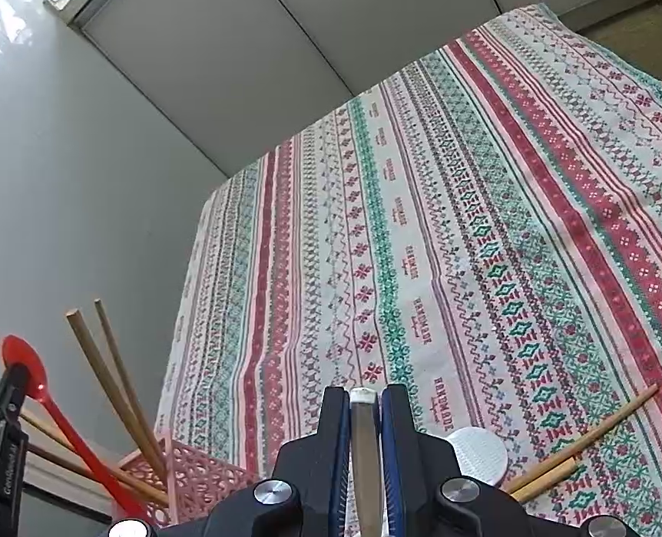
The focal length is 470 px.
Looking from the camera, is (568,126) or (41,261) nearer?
(568,126)

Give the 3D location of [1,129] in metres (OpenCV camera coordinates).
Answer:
(-0.572, -0.240, 0.645)

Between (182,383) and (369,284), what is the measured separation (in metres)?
0.245

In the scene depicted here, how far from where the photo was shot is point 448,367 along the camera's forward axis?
32.2 cm

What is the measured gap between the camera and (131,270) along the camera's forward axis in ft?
2.670

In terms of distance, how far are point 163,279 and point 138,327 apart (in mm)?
131

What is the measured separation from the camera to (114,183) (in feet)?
2.813

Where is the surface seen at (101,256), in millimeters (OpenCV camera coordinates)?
(-404, -22, 764)

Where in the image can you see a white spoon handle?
(363,431)

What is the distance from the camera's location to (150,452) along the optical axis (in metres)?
0.273

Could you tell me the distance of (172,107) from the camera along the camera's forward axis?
1080mm

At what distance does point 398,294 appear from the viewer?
0.390 metres

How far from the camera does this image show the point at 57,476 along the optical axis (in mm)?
406

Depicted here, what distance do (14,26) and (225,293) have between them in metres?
0.771

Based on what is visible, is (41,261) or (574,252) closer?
(574,252)

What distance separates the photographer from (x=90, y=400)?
62.2 cm

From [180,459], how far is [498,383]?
22.1 centimetres
